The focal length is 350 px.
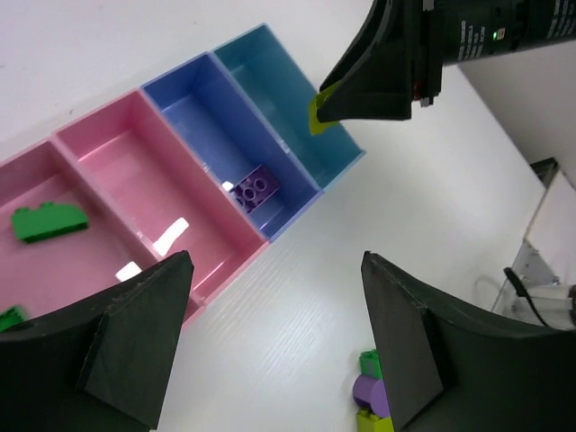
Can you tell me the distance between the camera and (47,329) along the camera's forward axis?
7.1cm

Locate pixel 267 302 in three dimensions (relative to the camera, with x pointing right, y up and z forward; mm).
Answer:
(-24, -89, 364)

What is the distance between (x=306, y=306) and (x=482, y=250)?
314mm

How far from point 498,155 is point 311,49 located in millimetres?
373

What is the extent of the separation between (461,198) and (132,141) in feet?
1.50

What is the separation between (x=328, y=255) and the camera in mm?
408

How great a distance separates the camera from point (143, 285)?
0.345 ft

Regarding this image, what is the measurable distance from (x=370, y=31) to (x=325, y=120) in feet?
0.26

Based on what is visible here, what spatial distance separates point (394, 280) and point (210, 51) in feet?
0.94

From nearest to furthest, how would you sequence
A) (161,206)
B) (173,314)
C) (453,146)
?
(173,314) → (161,206) → (453,146)

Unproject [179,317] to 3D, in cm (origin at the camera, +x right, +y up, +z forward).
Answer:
(-4.3, -3.9, 13.6)

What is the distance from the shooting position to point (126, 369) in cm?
9.2

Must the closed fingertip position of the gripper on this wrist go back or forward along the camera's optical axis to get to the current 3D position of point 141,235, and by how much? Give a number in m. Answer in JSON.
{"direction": "forward", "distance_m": 0.109}

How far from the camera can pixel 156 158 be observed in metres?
0.34

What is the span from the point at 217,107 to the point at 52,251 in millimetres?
198

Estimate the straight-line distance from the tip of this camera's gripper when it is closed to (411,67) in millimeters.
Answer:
197

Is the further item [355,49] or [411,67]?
[355,49]

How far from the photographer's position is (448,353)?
71mm

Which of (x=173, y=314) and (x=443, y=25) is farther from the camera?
(x=443, y=25)

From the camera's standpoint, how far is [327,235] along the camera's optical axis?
412 millimetres

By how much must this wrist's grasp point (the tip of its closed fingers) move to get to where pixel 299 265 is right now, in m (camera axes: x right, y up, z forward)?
(0.015, -0.036, 0.239)

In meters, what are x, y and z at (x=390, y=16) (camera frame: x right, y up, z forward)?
(0.068, 0.137, 0.240)

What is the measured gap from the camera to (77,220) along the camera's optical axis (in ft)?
0.90

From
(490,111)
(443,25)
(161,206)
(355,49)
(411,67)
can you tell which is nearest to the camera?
(443,25)

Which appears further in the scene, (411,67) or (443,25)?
(411,67)

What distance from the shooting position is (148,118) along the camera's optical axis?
297mm

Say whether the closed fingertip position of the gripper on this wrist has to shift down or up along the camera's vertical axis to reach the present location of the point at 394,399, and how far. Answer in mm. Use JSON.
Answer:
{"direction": "down", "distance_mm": 37}
